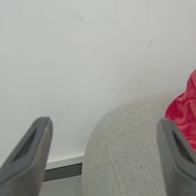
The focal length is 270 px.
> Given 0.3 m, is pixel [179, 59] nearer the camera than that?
no
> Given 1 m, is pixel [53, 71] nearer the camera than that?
yes
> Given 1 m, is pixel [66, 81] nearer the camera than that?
yes
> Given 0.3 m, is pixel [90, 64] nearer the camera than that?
no
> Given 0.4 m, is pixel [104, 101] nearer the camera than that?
no
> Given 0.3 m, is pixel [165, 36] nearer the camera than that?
no
